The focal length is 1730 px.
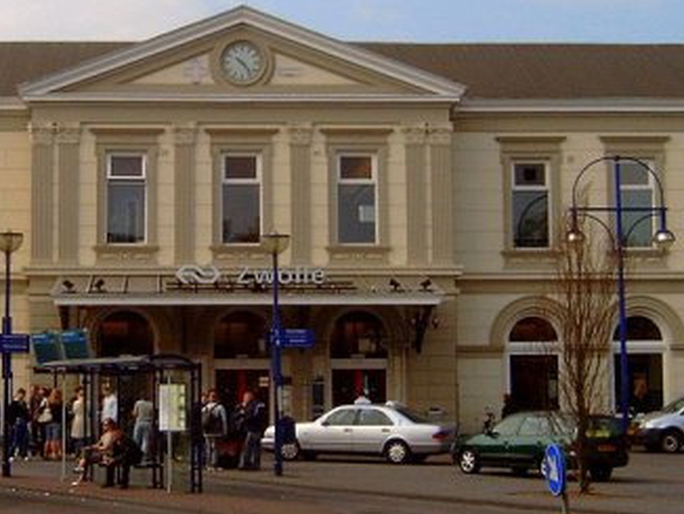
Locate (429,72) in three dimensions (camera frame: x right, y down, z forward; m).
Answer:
(2.61, -5.58, 52.55)

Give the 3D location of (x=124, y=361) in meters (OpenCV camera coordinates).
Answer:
(-3.81, 1.84, 30.26)

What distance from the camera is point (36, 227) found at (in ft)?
162

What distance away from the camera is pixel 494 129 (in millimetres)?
52290

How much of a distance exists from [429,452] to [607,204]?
12.9m

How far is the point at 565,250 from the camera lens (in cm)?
4580

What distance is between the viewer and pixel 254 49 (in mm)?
50258

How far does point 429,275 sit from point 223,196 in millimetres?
6380

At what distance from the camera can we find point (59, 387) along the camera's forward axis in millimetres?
42967

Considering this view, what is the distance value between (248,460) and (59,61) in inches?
859

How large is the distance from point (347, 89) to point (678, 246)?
11.0m

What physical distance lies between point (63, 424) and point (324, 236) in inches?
632

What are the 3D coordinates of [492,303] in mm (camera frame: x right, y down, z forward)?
(4384, 1346, 51691)

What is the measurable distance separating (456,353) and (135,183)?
10.6 meters

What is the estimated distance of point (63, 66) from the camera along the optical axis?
179 ft

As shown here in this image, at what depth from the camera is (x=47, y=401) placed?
43.5 metres

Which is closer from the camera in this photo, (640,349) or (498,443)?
(498,443)

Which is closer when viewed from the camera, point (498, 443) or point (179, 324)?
point (498, 443)

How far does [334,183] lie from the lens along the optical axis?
50749mm

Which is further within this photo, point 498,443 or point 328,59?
point 328,59

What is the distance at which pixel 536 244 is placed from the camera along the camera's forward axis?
5213 cm
